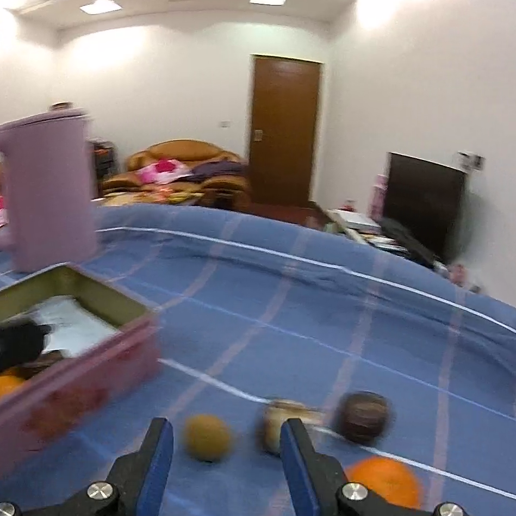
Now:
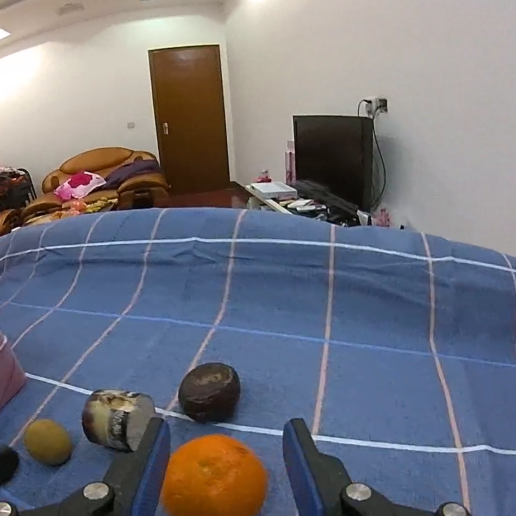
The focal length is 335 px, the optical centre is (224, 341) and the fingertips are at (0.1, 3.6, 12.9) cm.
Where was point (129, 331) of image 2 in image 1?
[272, 341]
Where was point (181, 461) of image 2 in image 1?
[367, 476]
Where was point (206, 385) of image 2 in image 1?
[365, 411]
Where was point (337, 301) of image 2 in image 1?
[455, 357]
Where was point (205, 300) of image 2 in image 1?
[343, 329]
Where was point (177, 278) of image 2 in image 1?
[317, 300]
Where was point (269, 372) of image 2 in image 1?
[402, 408]
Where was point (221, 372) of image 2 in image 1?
[379, 403]
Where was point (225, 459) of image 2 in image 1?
[399, 479]
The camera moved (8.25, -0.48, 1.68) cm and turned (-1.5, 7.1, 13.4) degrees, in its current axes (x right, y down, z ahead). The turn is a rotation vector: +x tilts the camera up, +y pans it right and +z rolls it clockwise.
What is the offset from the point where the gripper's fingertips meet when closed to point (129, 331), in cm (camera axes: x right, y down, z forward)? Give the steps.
In image 1: (272, 341)
Lens distortion: small
With the camera's turn undone = (272, 341) rotated by (1.5, -7.1, -13.4) degrees = (228, 326)
Parallax in x = 228 - 129 = 99 px
Pixels from centre = 228 - 224 = 4 px
Depth = (focal length * move right - pixels from centre * move ahead) / parallax = (335 * 8.25 - 4 * 1.68) / 99 = (2763.75 - 6.72) / 99 = 2757.03 / 99 = 27.8 cm
Right of the camera: about -8.1 cm
Down from the camera: about -0.8 cm
Offset = (right, down, depth) - fingertips = (-8.1, -0.8, 27.8) - (0.1, 3.6, 12.9) = (-8.2, -4.4, 14.9) cm
Between the fingers? no
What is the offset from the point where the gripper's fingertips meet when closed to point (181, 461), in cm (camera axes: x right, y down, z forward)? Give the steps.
In image 1: (367, 476)
Lens distortion: too large to triangulate
Estimated depth: about 13.5 cm
Right of the camera: about -1.8 cm
Down from the camera: about 5.1 cm
Offset = (right, down, depth) - fingertips = (-1.8, 5.1, 13.5) - (0.1, 3.6, 12.9) = (-1.9, 1.5, 0.6) cm
Between the fingers? maybe
